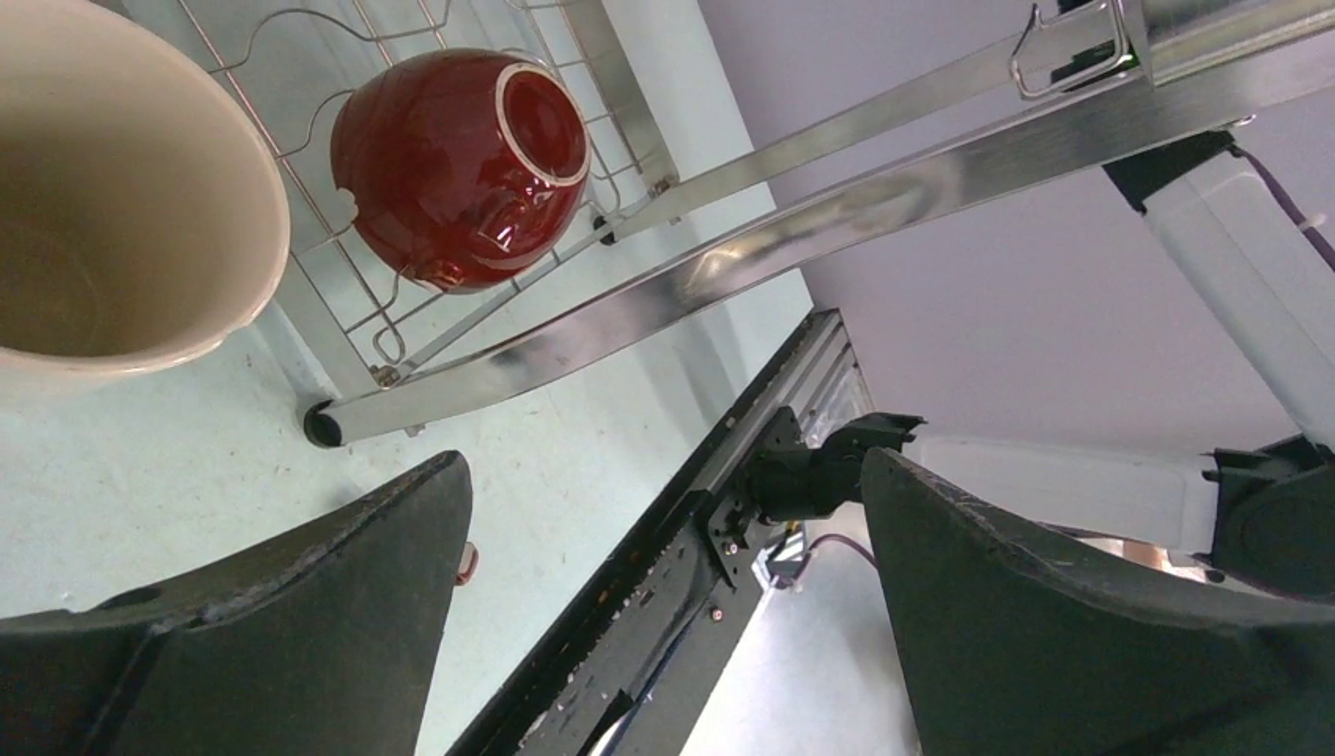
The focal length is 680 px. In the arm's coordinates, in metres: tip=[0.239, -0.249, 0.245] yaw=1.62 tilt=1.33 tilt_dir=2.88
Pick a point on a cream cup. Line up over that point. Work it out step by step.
Cream cup: pixel (110, 188)
Where the gripper would land: (239, 525)
Gap right in the image ~ -0.080 m
Gap up in the image ~ 0.097 m
Image right, in the arm's axes = (cos(yaw), sin(yaw)) = (cos(1.62), sin(1.62)) = (-0.049, 0.999)
Image up, in the arm's axes = (-sin(yaw), cos(yaw)) = (-0.999, -0.049)
Move = gap right * image right + gap up * image up = -0.080 * (-0.049, 0.999) + 0.097 * (-0.999, -0.049) = (-0.093, -0.085) m
Goal = tip + move = (0.239, -0.249) + (-0.093, -0.085) = (0.146, -0.334) m
Length of the move = sqrt((-0.093)**2 + (-0.085)**2) = 0.126 m
Already lined up (within 0.02 m)? 0.126 >= 0.02, so no
